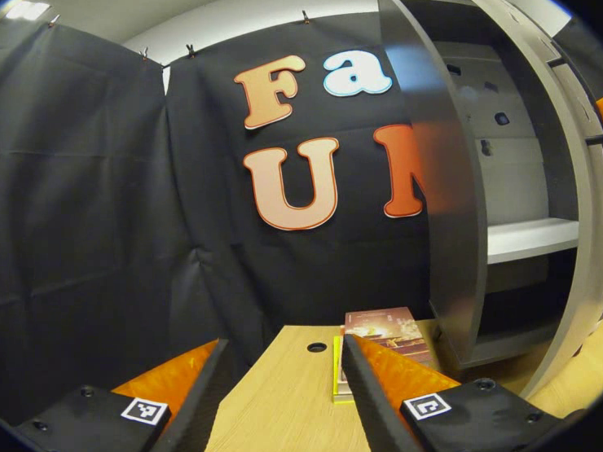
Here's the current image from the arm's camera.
Question: Depth reading at the cabinet at x=455, y=237? Measure in inches. No need to be exact.
Answer: approx. 16 inches

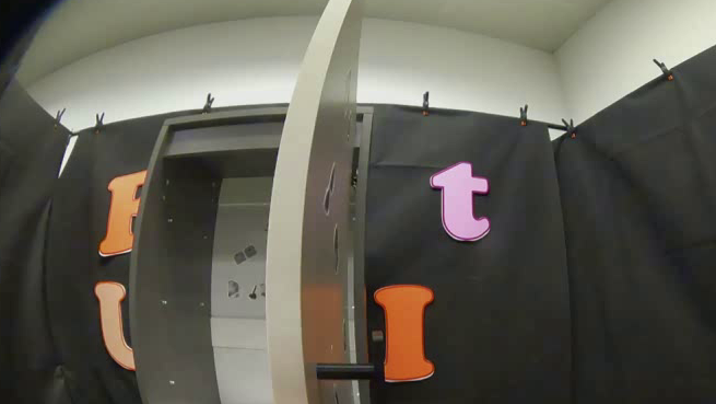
Question: Depth reading at pixel x=358, y=285? Measure in inches. No need to be exact.
Answer: approx. 17 inches

